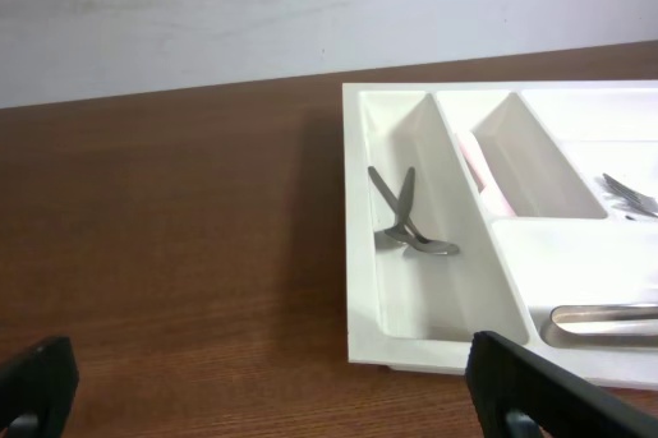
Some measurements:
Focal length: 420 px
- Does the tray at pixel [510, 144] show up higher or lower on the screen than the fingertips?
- Higher
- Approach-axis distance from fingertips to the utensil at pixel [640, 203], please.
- 24 centimeters
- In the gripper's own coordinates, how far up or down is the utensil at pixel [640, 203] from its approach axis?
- 8 centimeters down
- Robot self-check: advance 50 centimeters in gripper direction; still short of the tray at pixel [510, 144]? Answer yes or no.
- No
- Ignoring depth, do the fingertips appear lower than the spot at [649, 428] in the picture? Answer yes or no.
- No
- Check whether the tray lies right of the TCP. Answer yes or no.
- Yes
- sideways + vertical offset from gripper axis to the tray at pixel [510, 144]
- 23 centimeters right; 5 centimeters down
